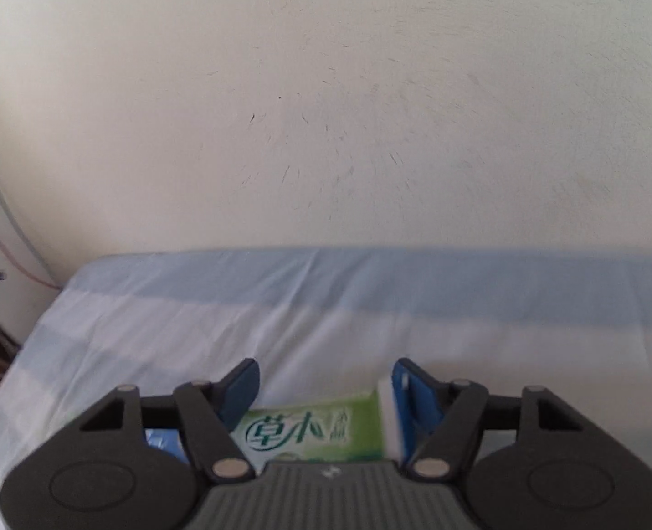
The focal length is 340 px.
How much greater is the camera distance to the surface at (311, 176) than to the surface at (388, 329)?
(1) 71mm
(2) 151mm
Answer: (1)
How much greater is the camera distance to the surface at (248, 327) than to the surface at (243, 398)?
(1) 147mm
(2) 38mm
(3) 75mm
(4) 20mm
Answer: (3)
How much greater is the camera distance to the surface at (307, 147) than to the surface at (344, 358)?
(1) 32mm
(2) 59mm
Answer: (2)
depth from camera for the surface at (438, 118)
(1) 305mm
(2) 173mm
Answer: (2)
